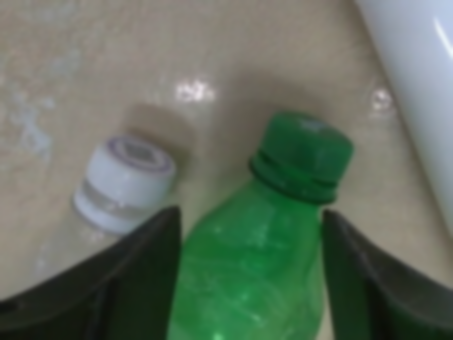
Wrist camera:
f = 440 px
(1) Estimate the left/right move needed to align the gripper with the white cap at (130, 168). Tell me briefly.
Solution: Just about 1.6 inches left.
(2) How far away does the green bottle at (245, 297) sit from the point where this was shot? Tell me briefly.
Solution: Approximately 5.3 inches.
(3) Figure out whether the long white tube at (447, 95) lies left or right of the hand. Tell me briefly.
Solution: The long white tube at (447, 95)? right.
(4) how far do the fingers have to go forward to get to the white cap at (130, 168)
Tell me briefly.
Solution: It's 0.5 inches.
